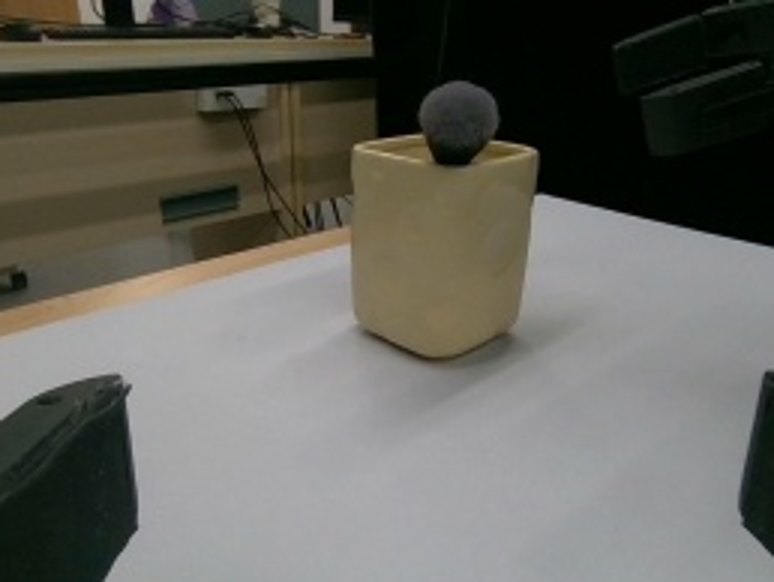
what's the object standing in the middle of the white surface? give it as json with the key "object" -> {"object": "cream-colored square cup with a fluffy grey brush in it"}
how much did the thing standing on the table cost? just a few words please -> can't tell from the photo
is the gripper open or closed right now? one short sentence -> the gripper is open.
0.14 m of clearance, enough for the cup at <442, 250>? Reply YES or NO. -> YES
